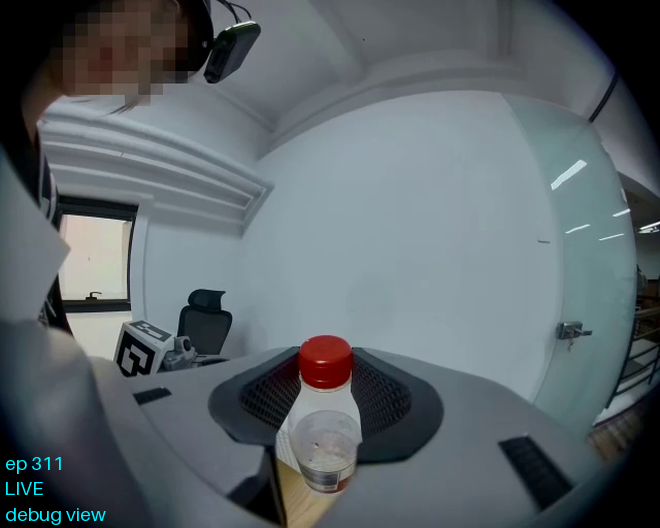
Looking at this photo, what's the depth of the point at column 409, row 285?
729 mm
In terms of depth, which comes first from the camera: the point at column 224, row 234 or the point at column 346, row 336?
the point at column 346, row 336
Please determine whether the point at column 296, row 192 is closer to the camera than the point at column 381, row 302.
no
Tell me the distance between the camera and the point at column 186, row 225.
1075 mm
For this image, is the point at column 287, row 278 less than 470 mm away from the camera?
no
